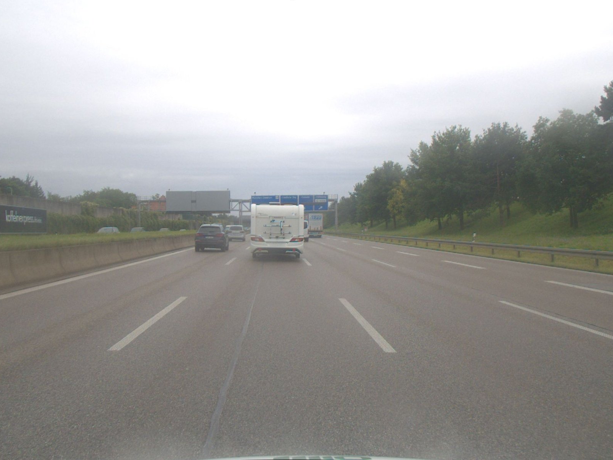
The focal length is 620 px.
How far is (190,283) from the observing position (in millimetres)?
16701

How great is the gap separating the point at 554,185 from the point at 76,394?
51.2 metres

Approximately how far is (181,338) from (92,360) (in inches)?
65.4

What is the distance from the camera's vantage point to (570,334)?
945 cm

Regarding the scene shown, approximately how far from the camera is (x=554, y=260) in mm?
29269

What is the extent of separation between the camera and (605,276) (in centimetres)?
2147

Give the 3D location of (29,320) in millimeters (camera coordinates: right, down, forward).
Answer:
(-4538, 1407, 10018)

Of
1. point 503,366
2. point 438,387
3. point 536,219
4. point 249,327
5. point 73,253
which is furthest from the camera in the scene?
point 536,219

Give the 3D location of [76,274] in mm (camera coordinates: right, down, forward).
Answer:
(-7222, 1338, 19197)

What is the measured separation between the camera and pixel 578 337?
9182mm

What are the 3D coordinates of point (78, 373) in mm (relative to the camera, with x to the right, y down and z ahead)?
(-2435, 1454, 6544)

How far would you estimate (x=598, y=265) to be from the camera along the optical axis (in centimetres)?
2536

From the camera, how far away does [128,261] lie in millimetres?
26326

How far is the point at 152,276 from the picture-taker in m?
18.6

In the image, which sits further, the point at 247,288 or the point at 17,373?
the point at 247,288

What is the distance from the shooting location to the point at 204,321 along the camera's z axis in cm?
1012

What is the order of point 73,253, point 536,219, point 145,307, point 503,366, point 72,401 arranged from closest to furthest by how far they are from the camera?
point 72,401 < point 503,366 < point 145,307 < point 73,253 < point 536,219

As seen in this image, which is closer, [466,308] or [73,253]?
[466,308]

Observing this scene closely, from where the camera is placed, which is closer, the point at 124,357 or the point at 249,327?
the point at 124,357

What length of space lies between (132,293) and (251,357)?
7604 mm

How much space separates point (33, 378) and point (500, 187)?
225 ft

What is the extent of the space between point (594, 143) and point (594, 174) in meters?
2.20

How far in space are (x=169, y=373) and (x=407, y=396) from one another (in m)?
2.52
